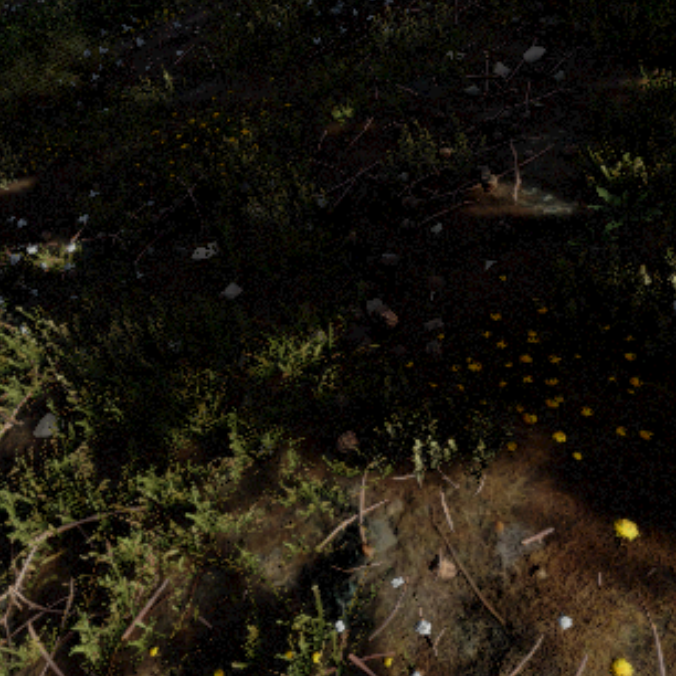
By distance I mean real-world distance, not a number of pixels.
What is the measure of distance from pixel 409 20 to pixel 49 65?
2.86 m

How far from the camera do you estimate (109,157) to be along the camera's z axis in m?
3.99

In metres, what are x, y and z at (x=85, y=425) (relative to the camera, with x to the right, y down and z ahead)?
(-0.97, 0.33, 2.63)

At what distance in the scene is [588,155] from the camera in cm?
319

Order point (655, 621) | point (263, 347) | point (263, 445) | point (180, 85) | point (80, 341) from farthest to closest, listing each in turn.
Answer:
point (180, 85) → point (80, 341) → point (263, 347) → point (263, 445) → point (655, 621)

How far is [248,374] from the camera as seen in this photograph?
2.73 meters

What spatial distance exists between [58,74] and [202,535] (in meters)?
3.86

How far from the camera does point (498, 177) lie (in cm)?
321

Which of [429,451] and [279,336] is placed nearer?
[429,451]

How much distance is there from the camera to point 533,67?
3.81 meters

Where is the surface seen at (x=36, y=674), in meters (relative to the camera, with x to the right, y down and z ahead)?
(-0.89, 0.98, 2.08)

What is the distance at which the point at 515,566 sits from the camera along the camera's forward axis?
2015mm

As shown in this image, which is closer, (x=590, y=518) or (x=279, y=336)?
(x=590, y=518)

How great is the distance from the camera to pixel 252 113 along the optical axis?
404 centimetres

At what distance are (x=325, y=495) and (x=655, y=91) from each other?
7.43 feet

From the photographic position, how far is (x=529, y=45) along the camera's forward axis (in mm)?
3957

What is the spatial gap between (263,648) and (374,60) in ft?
10.3

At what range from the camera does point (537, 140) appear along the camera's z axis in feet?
11.0

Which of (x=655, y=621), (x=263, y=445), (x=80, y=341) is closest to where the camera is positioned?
(x=655, y=621)

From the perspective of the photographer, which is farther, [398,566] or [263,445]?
[263,445]

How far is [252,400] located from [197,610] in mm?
785

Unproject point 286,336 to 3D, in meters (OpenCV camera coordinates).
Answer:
(-0.20, -0.02, 2.59)

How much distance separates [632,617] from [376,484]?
708mm
